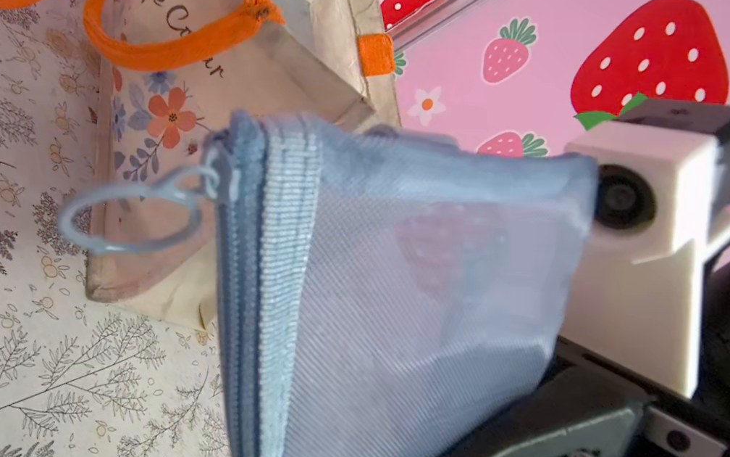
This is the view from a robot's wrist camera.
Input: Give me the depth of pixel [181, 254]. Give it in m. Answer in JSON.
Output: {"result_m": 0.34}
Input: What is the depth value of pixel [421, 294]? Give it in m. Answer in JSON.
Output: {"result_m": 0.11}
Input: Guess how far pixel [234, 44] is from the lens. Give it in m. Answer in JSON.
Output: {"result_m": 0.28}
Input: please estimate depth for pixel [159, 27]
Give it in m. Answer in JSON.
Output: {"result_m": 0.31}
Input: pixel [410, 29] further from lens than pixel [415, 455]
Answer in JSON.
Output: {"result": true}
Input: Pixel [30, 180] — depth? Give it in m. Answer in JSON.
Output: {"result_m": 0.33}
